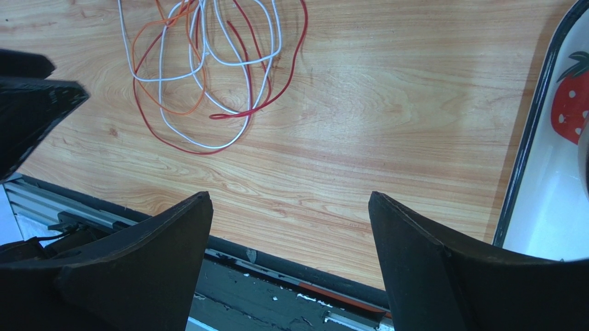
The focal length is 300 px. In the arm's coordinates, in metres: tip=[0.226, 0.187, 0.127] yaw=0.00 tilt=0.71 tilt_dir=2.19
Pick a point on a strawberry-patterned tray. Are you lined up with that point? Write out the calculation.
Strawberry-patterned tray: at (543, 226)
Where the gripper would land, going straight down: (353, 145)
Gap right in the picture ~ 0.135 m
Gap up in the picture ~ -0.041 m
Picture right, in the arm's axes = (cos(yaw), sin(yaw)) = (cos(0.00), sin(0.00)) = (1.000, 0.000)
Picture up, in the arm's axes = (-sin(yaw), cos(yaw)) = (0.000, 1.000)
Move = gap right * picture right + gap up * picture up = 0.135 * (1.000, 0.000) + (-0.041) * (0.000, 1.000) = (0.135, -0.041) m
Goal = tip + move = (0.226, 0.187) + (0.135, -0.041) = (0.361, 0.146) m
Distance to move = sqrt(0.135**2 + (-0.041)**2) = 0.141 m
Lined up (within 0.02 m)? 0.141 >= 0.02, so no
